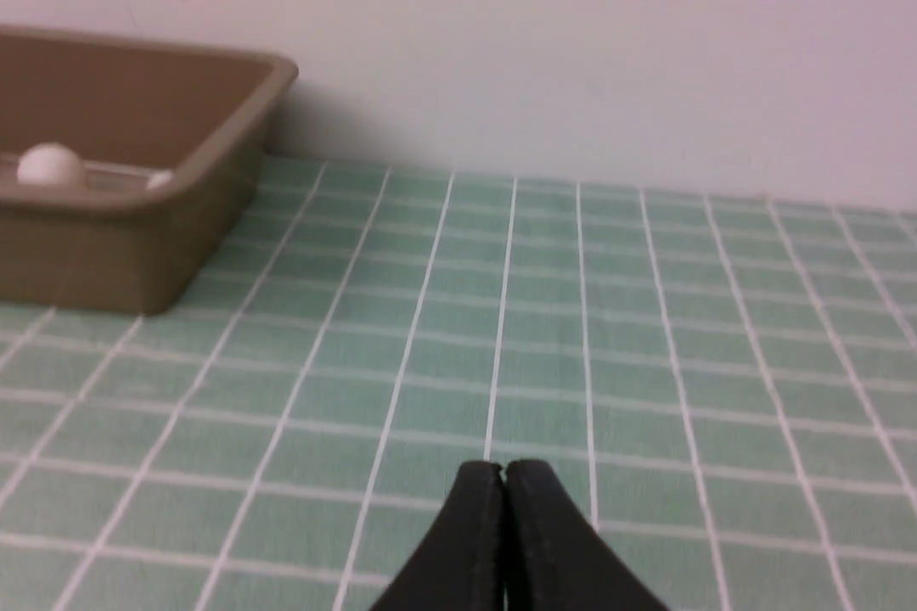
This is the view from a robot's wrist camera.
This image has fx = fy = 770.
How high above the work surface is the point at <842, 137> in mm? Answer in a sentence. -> Its height is 55 mm.
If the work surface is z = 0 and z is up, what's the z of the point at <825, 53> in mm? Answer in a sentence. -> Its height is 114 mm.
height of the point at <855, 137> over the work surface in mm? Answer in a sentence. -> It's 56 mm up.
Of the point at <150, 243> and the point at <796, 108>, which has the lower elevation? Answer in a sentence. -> It's the point at <150, 243>.
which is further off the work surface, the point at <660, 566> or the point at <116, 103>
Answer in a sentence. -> The point at <116, 103> is higher.
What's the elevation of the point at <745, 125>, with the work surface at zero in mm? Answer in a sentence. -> It's 58 mm up.
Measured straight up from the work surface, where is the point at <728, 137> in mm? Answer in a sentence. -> It's 47 mm up.
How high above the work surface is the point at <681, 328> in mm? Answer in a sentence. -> It's 0 mm up.
